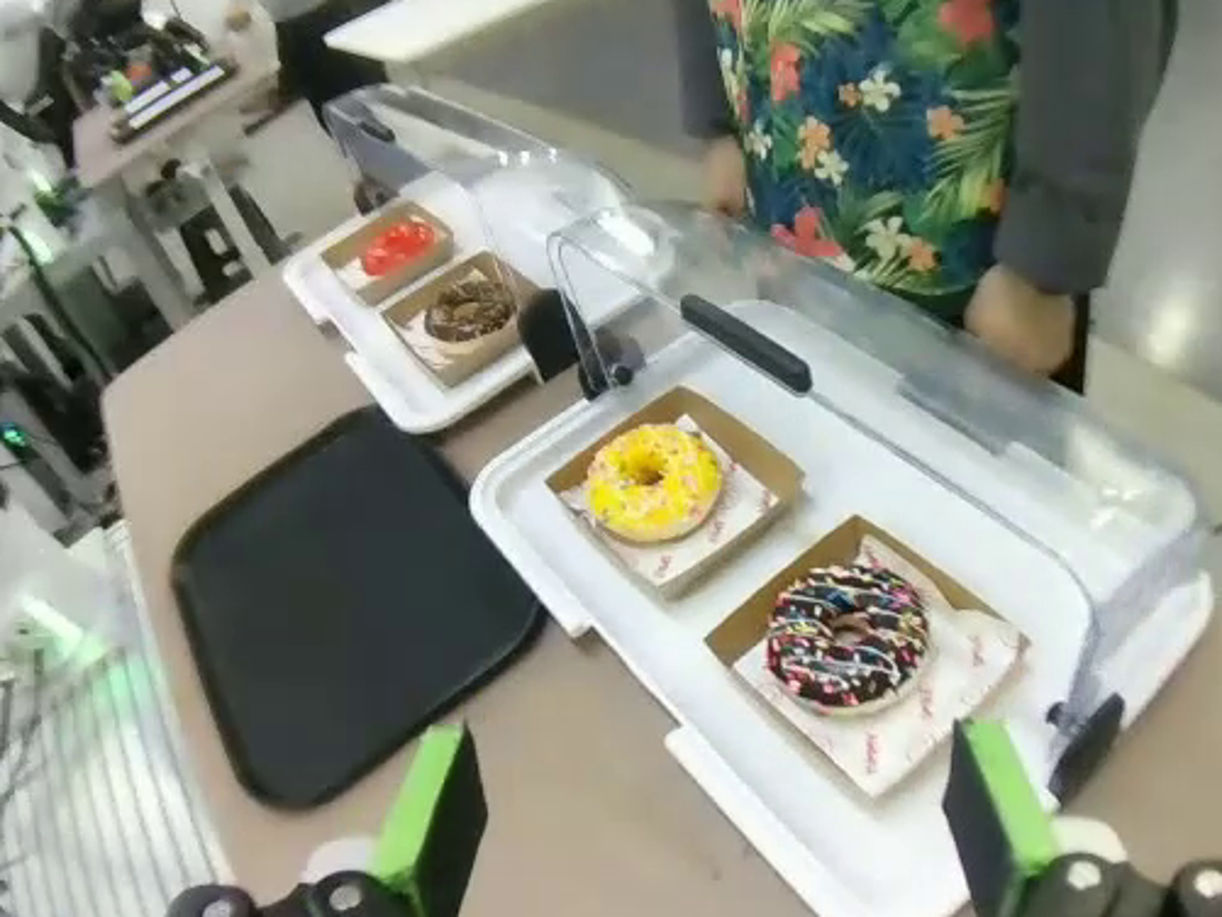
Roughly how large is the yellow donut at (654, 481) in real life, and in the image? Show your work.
True size ≈ 9.2 cm
Edge pixels: (589, 484), (720, 484)
Size in the image = 720 − 589 = 131 px
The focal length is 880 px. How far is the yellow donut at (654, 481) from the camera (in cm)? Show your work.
Distance = focal length × true size ÷ size in the image = 880 × 9.2 ÷ 131 = 61.8 cm
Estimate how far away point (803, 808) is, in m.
0.449
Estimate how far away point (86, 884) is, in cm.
63.6
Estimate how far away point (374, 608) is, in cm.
62.2
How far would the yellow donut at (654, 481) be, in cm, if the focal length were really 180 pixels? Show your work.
Distance = focal length × true size ÷ size in the image = 180 × 9.2 ÷ 131 = 12.6 cm
